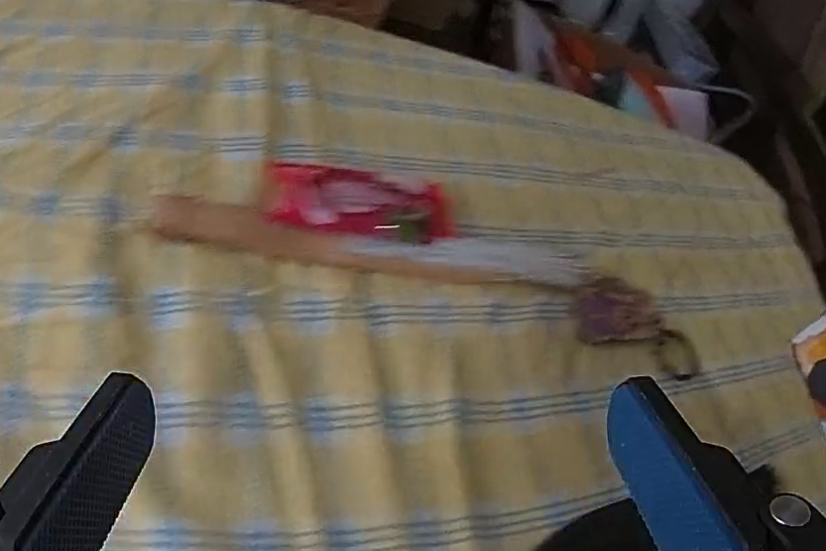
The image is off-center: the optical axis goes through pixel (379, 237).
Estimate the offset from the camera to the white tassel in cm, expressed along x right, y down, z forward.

(5.5, 2.0, 28.0)

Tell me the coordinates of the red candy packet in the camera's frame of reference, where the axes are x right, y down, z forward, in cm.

(-1.1, -0.4, 27.4)

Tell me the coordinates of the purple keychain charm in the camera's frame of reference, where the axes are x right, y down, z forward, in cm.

(11.4, 5.0, 27.5)

